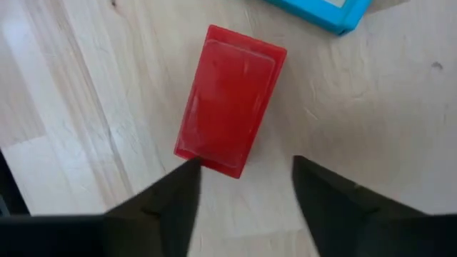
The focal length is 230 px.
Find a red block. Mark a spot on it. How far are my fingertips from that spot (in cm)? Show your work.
Where the fingertips would meet: pixel (250, 166), depth ~ 10.9 cm
Red block: pixel (230, 99), depth ~ 9.9 cm
Forward = object depth - fingertip depth = 9.9 - 10.9 = -1.0 cm
Right of the fingertips ~ -0.9 cm
Down from the fingertips ~ -3.0 cm
Total distance = sqrt(forward**2 + right**2 + down**2) = sqrt((-1.0)**2 + (-0.9)**2 + (-3.0)**2) = 3.3 cm
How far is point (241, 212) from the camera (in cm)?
12.9
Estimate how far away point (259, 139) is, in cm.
11.8
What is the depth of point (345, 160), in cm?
11.1
